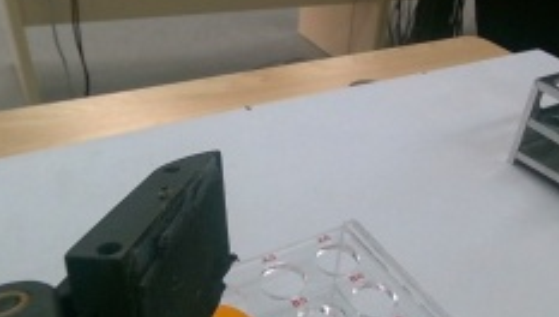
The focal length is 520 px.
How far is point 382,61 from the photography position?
595mm

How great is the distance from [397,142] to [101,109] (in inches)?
9.83

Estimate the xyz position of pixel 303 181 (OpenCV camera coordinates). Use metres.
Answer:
(0.018, 0.016, 0.359)

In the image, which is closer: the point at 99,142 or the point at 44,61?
the point at 99,142

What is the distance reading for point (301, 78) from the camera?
0.543 metres

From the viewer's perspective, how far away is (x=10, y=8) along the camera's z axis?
4.646 ft

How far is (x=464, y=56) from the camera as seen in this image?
2.037ft

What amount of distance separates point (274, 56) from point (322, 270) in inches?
81.53

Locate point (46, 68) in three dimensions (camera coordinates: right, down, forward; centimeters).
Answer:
(-73.0, -28.6, 180.0)

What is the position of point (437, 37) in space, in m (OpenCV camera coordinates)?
(0.488, -0.374, 1.556)

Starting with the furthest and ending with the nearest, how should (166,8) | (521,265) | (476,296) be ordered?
(166,8) > (521,265) > (476,296)

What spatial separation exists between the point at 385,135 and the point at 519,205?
120 mm

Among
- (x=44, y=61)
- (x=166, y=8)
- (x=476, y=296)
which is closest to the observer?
(x=476, y=296)

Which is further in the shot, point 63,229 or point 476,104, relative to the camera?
point 476,104

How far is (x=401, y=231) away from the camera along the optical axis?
1.048 ft

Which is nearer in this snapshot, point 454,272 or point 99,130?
point 454,272

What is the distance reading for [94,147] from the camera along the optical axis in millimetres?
382

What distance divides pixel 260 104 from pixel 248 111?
0.65 inches

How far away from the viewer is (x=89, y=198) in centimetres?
33.6

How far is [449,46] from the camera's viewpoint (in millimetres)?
650

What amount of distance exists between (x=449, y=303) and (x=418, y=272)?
2.7cm

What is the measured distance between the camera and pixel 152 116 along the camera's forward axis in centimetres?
46.1

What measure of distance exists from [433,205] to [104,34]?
2.166 m
